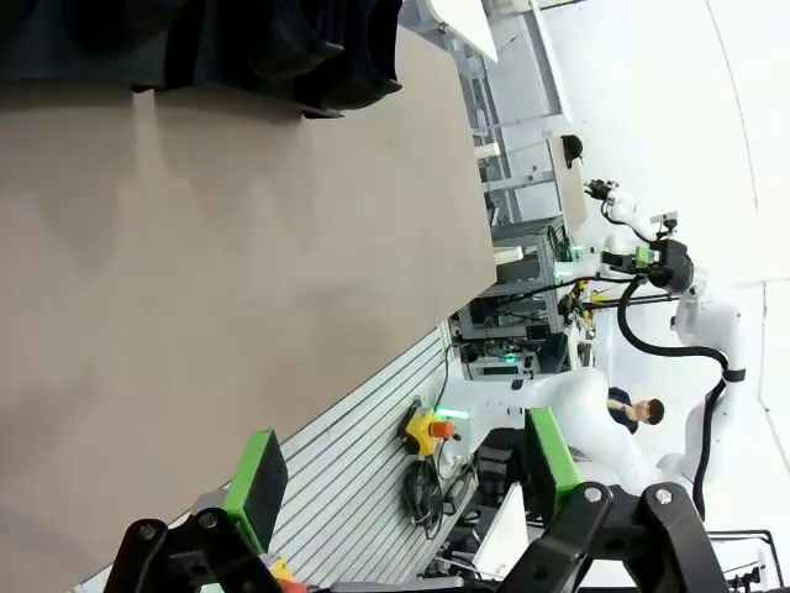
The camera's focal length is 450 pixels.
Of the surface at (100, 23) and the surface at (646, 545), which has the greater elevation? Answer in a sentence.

Of the surface at (100, 23) and the surface at (646, 545), the surface at (646, 545) is higher.

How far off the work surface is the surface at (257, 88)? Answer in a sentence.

Measured up from the work surface, the surface at (257, 88) is at 6.2 cm.

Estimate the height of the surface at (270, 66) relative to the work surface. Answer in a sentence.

Measured up from the work surface, the surface at (270, 66) is at 10.8 cm.

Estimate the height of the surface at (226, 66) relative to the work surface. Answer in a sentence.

Relative to the work surface, the height of the surface at (226, 66) is 6.5 cm.

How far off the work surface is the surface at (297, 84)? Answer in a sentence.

Relative to the work surface, the height of the surface at (297, 84) is 6.3 cm.

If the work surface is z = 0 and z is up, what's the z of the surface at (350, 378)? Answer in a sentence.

Measured up from the work surface, the surface at (350, 378) is at 0.0 cm.

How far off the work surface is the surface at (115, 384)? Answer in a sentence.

Measured up from the work surface, the surface at (115, 384) is at 0.0 cm.

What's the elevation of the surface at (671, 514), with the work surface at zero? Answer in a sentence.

The surface at (671, 514) is 36.5 cm above the work surface.

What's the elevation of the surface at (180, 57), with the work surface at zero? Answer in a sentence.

Relative to the work surface, the height of the surface at (180, 57) is 3.8 cm.

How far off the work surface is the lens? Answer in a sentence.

The camera is 35.6 cm above the work surface.

